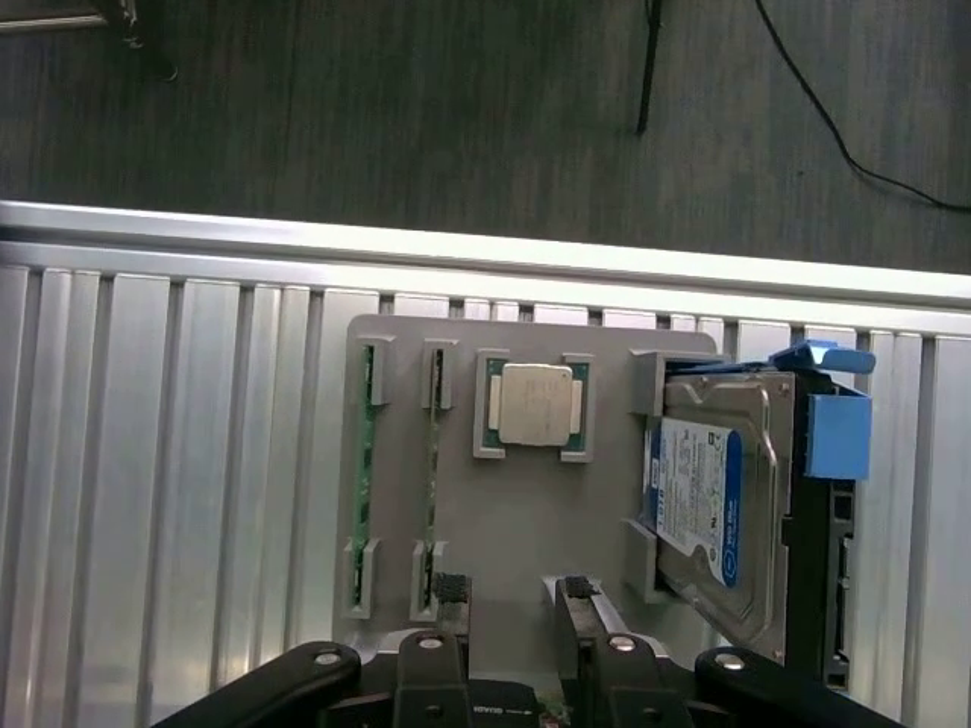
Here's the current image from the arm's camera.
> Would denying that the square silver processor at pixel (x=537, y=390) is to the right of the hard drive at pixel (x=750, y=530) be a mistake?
no
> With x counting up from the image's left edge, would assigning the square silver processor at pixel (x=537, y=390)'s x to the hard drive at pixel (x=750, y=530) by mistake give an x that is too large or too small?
too small
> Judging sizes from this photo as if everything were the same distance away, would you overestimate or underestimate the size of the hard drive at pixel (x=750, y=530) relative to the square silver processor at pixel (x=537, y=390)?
overestimate
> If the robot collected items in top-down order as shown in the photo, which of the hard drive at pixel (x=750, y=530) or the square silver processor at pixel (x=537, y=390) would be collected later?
the hard drive
